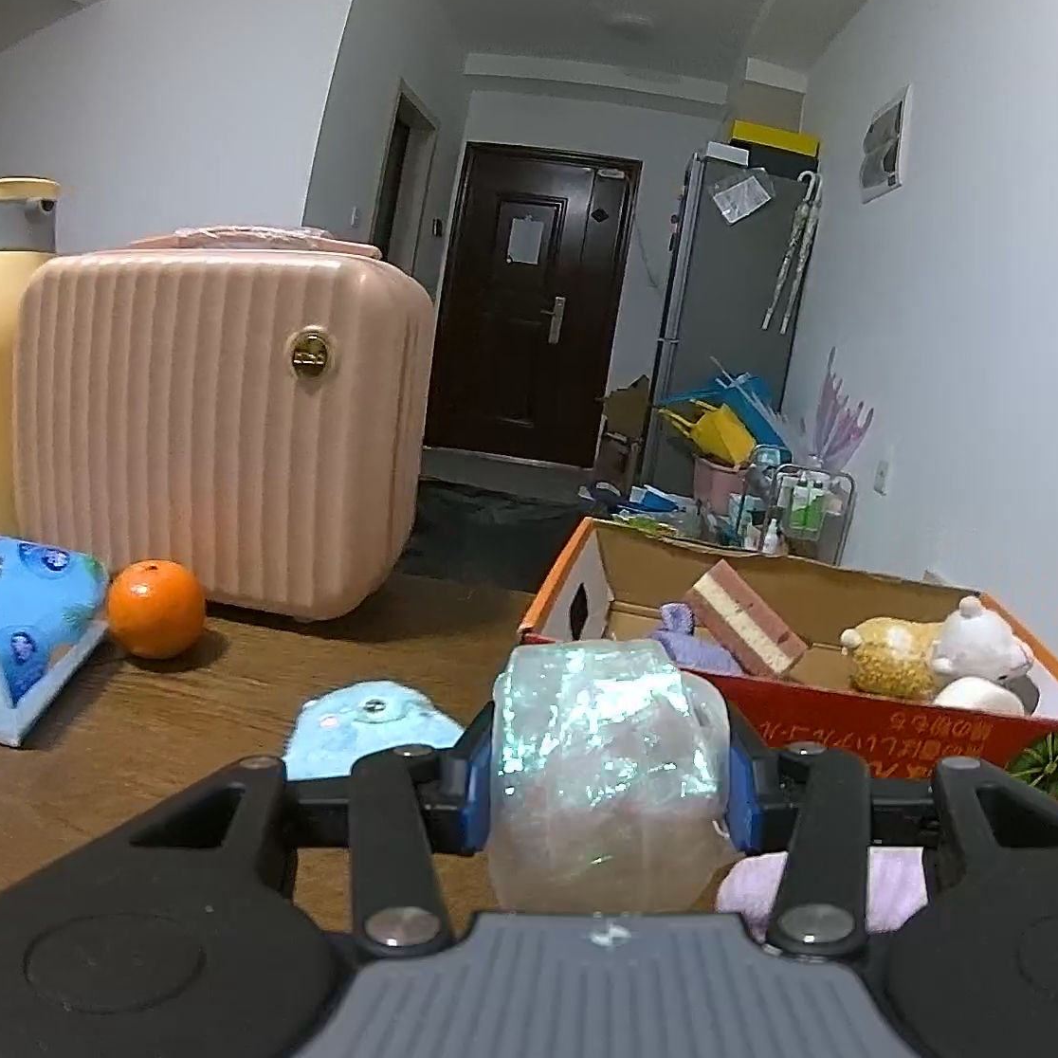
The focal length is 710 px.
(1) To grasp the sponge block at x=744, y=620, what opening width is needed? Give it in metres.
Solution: 0.033 m
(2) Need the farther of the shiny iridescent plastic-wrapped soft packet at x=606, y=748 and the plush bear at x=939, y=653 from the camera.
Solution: The plush bear
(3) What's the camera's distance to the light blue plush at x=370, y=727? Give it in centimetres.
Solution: 28.6 cm
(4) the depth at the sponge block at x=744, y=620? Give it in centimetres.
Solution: 38.4 cm
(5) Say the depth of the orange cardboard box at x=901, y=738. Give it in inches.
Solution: 12.5 in
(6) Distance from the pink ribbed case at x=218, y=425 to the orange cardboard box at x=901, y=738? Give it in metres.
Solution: 0.420 m
